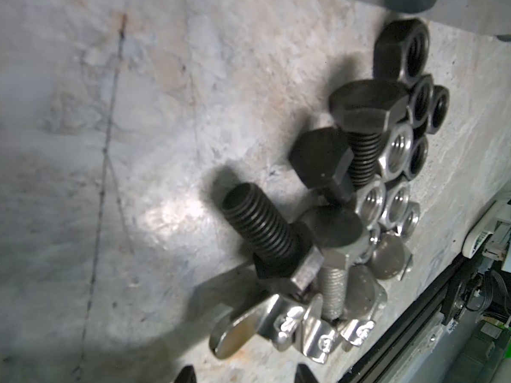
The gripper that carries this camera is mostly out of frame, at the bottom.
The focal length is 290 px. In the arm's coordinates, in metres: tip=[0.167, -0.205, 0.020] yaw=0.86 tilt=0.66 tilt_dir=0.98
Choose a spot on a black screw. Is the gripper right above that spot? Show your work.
Black screw: pixel (253, 216)
Spot straight below the gripper: (214, 345)
Gap right in the picture ≈ 0.006 m
Gap up in the picture ≈ 0.051 m
Picture right, in the arm's axes = (cos(yaw), sin(yaw)) = (cos(0.86), sin(0.86)) = (0.652, 0.758)
Picture up, in the arm's axes = (-sin(yaw), cos(yaw)) = (-0.758, 0.652)
Move = gap right * picture right + gap up * picture up = 0.006 * (0.652, 0.758) + 0.051 * (-0.758, 0.652) = (-0.035, 0.038) m
Goal = tip + move = (0.167, -0.205) + (-0.035, 0.038) = (0.132, -0.167) m
Distance to move = sqrt((-0.035)^2 + 0.038^2) = 0.052 m
Lined up (within 0.02 m)? 0.052 >= 0.02, so no
